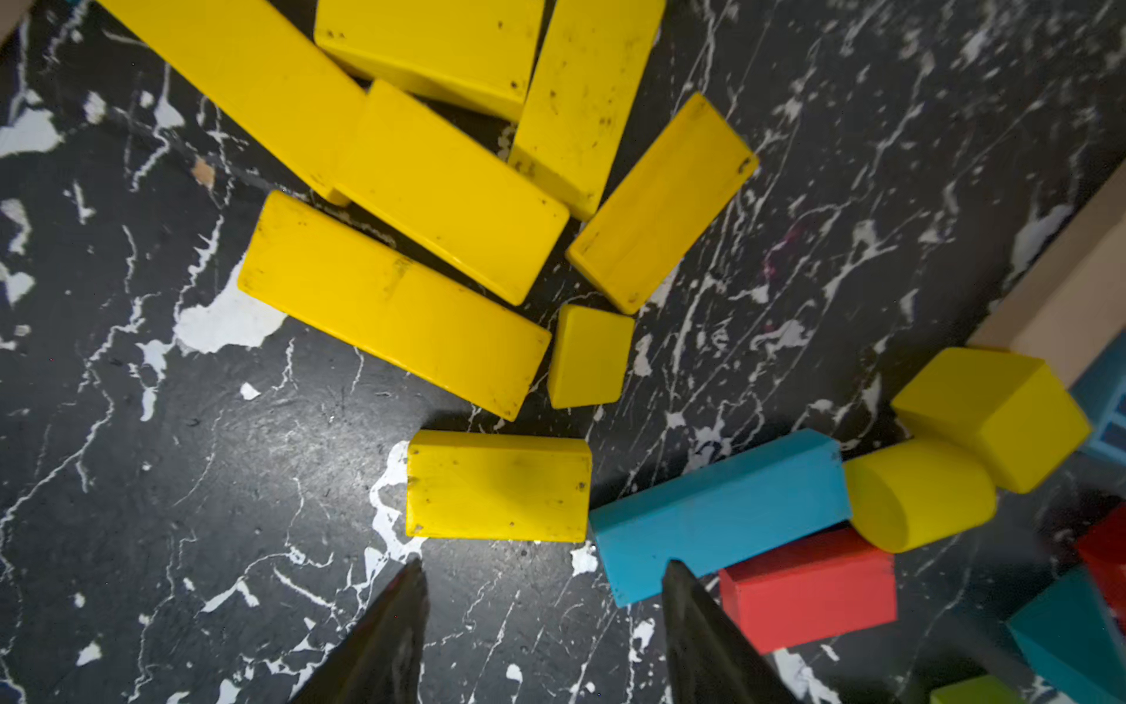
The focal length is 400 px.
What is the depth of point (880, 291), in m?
0.146
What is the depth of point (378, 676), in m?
0.065
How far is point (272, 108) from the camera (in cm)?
10.9
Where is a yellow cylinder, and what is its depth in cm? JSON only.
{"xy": [921, 487], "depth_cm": 12.9}
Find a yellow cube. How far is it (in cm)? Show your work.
Position in the image: (592, 335)
Endpoints: (581, 405), (599, 310)
Span in the image = sqrt((599 - 581)^2 + (405 - 310)^2) = 97 px
Physical span ≈ 2.9 cm
Depth = focal length * physical span / span in the image = 400 * 2.9 / 97 = 12.0 cm
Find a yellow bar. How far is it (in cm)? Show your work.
Position in the image: (322, 272)
Endpoints: (253, 237), (532, 377)
Span in the image = sqrt((532 - 253)^2 + (377 - 237)^2) = 312 px
Physical span ≈ 8.9 cm
Depth = focal length * physical span / span in the image = 400 * 8.9 / 312 = 11.4 cm
